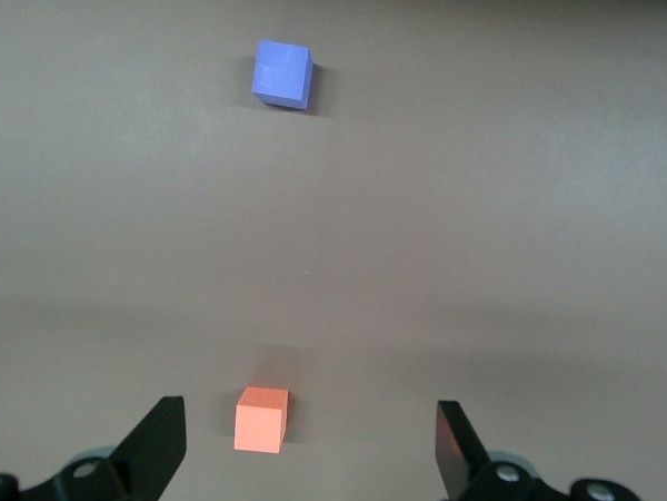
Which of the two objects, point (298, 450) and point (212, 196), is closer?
point (212, 196)

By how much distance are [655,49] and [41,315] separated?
909 millimetres

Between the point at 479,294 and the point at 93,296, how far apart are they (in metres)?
0.543

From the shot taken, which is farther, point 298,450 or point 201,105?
point 298,450

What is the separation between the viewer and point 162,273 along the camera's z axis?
0.604 metres

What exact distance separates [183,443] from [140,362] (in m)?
0.524

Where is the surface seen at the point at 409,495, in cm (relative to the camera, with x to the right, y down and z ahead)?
(11.4, 36.9, 63.9)

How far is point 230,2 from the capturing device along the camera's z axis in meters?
0.554

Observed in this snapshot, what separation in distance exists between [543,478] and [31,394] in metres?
0.766

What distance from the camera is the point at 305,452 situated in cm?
63.5

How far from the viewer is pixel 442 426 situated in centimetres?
13.9

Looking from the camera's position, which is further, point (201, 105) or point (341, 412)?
point (341, 412)

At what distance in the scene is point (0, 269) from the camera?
610mm

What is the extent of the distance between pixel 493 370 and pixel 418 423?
0.133 m

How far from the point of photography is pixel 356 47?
0.556 m

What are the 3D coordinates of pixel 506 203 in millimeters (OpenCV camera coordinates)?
(234, -64, 577)

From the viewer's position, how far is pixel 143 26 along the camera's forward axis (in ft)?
1.839

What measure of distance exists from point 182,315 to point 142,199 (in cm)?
16.9

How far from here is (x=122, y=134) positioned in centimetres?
58.0

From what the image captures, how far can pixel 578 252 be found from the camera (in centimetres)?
58.3

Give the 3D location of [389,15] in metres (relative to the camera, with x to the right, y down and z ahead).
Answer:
(0.072, -0.303, 0.550)
